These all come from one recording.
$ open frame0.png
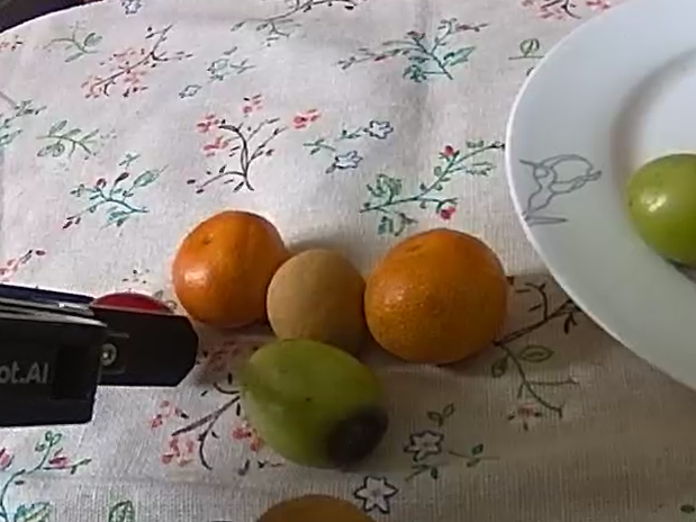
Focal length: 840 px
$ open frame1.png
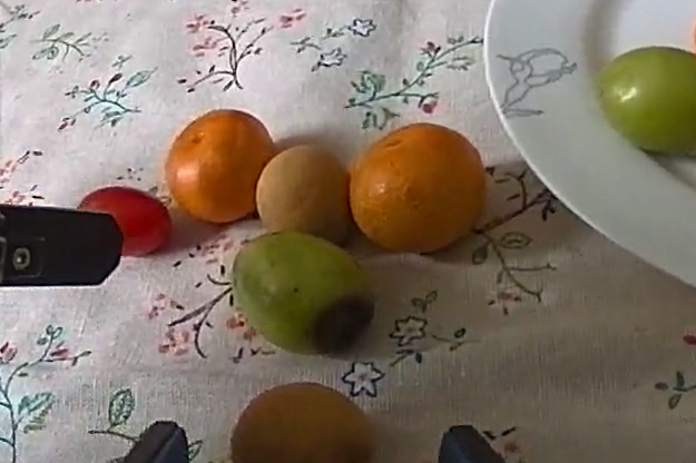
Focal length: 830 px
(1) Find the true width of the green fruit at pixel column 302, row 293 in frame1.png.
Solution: around 3.3 centimetres
